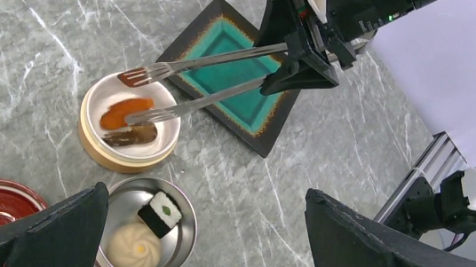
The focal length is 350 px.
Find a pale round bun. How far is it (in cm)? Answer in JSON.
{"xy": [134, 248], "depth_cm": 35.9}
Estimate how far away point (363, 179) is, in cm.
63.0
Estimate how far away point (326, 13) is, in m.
0.27
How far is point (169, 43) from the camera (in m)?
0.52
